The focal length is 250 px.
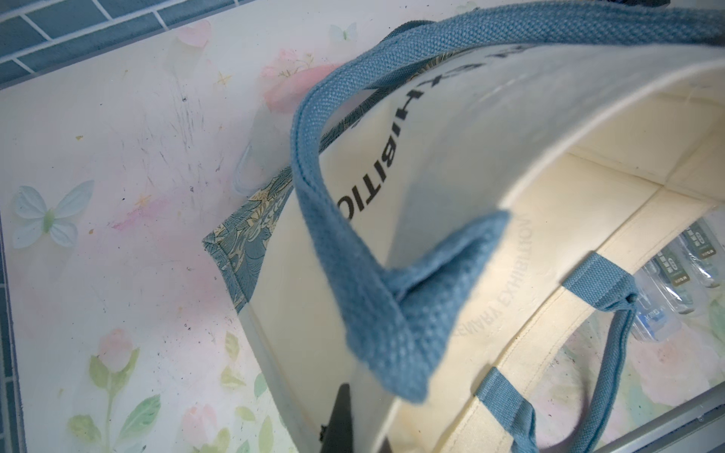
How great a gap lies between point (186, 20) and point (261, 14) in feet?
0.394

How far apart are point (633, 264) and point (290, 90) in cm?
43.3

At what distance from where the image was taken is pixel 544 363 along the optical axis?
244mm

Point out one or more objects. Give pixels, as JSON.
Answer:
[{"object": "bag", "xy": [452, 136]}]

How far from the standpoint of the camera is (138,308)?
1.001ft

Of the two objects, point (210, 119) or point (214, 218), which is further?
point (210, 119)

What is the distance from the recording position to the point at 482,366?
24.9cm

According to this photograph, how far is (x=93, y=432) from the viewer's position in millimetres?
278

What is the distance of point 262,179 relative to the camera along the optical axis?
340 mm

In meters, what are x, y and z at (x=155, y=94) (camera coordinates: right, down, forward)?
(-0.291, -0.200, 0.370)

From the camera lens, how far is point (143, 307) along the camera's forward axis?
306mm

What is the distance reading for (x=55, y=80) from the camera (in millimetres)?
375

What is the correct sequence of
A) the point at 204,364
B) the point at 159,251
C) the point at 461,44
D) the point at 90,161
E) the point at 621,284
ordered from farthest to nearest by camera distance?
1. the point at 90,161
2. the point at 159,251
3. the point at 204,364
4. the point at 621,284
5. the point at 461,44

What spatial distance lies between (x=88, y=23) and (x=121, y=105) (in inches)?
5.27

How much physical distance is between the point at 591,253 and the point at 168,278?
1.489ft

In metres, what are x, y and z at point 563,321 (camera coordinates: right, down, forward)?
(0.203, 0.074, 0.246)

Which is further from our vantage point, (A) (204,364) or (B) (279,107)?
(B) (279,107)

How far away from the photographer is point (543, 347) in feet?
0.804
